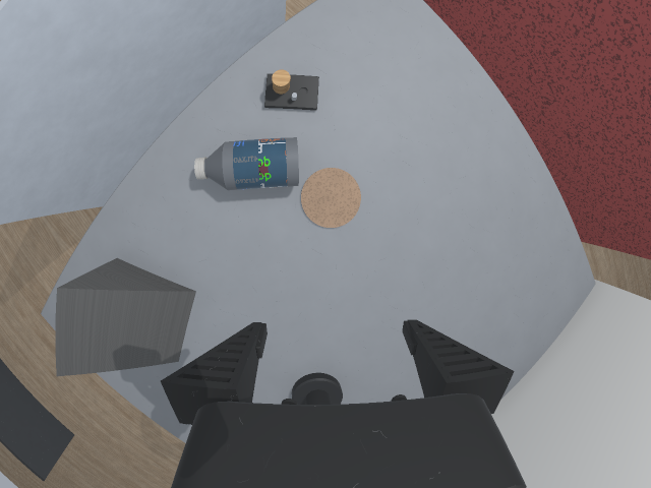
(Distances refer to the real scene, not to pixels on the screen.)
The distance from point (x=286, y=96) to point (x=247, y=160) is 12 centimetres.
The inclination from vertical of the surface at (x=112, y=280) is 0 deg.
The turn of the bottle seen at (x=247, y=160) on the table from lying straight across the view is 2 deg.
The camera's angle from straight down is 13 deg.
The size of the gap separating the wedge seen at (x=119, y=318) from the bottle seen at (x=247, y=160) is 17 centimetres.
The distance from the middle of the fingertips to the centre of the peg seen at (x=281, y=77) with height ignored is 22 centimetres.
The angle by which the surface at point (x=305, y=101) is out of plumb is 90 deg.
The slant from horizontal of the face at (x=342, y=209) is 0 deg.
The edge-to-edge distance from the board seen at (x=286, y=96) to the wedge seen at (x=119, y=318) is 30 centimetres.
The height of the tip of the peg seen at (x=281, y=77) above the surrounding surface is 4 centimetres.
